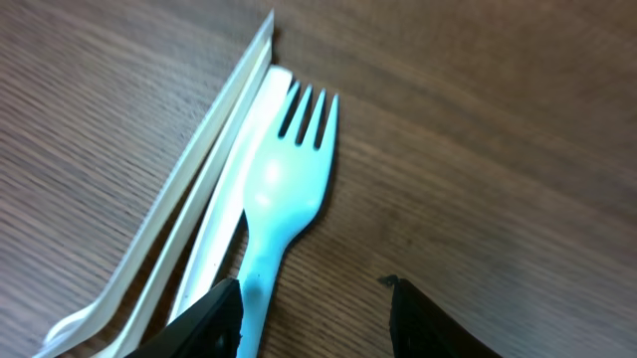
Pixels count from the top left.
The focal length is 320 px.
how far in front of the tool tip is the white plastic fork at pixel 289,174, along the approach
2.7 cm
lateral delta fingertips to the white plastic fork at pixel 289,174
0.9 cm to the left
In the picture from the camera on the wrist, what's the up/down difference between the white plastic fork at pixel 289,174 and the gripper's direction line?
2.6 cm up
